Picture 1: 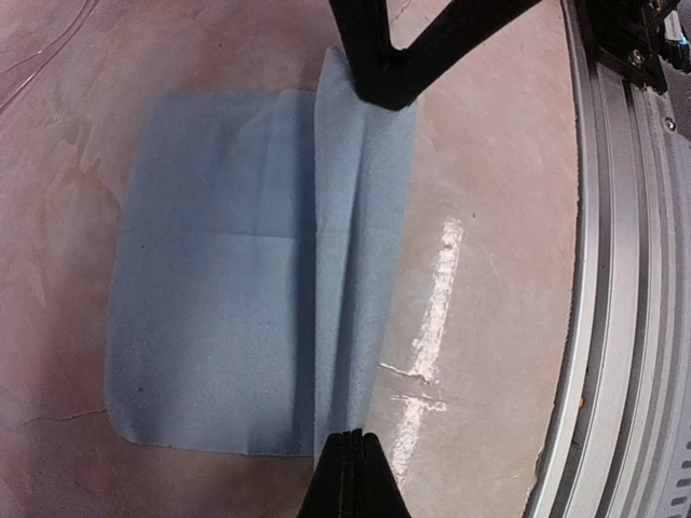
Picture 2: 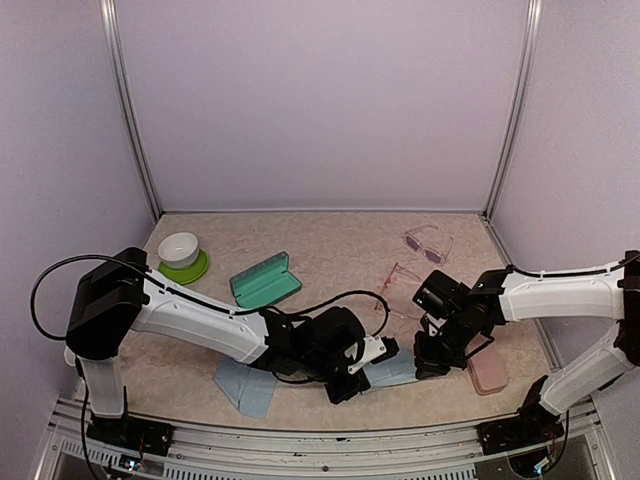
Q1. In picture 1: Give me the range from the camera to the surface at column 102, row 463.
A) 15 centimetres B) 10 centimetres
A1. B)

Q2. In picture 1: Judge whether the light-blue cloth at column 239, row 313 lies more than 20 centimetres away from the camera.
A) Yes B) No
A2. B)

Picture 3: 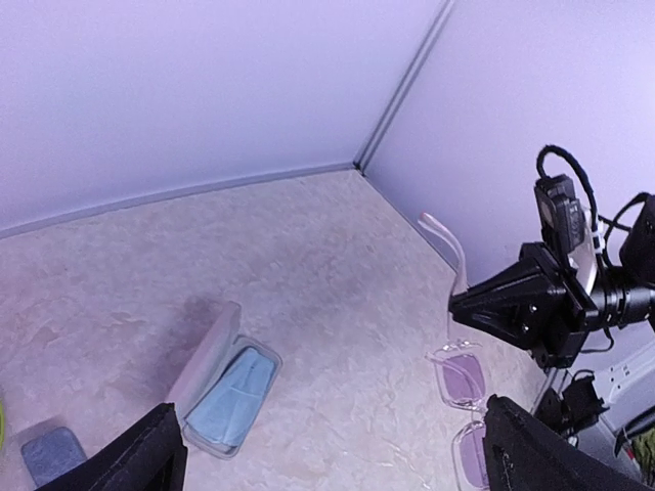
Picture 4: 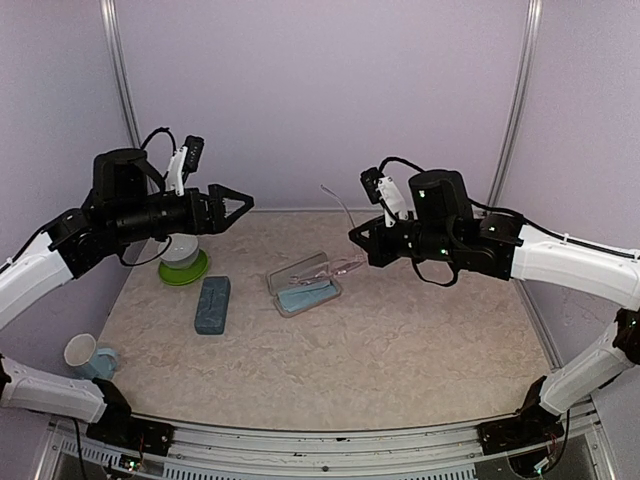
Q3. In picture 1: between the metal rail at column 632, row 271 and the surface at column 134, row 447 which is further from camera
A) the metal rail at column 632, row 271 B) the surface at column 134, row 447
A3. A)

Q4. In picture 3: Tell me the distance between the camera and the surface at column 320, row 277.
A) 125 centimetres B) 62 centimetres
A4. B)

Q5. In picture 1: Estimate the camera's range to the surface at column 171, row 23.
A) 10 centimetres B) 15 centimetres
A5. B)

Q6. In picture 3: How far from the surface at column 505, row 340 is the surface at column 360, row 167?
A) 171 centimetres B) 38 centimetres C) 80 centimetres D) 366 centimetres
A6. C)

